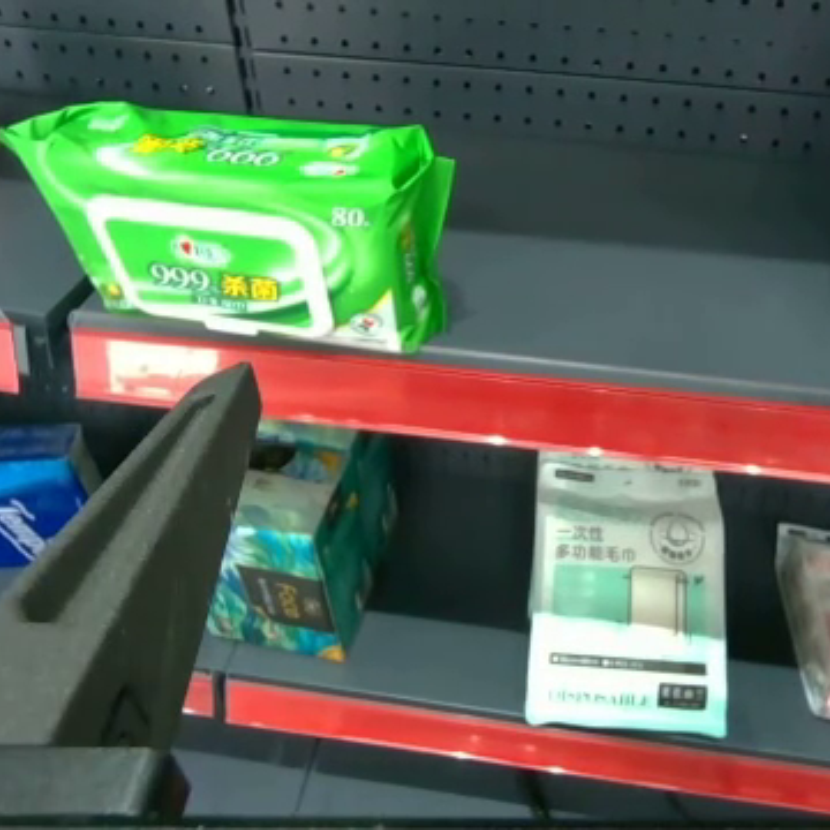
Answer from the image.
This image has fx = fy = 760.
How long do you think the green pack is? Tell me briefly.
6.8 inches end to end.

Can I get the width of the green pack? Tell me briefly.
The green pack: about 4.0 inches.

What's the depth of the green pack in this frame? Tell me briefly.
The camera is 12.6 inches from the green pack.

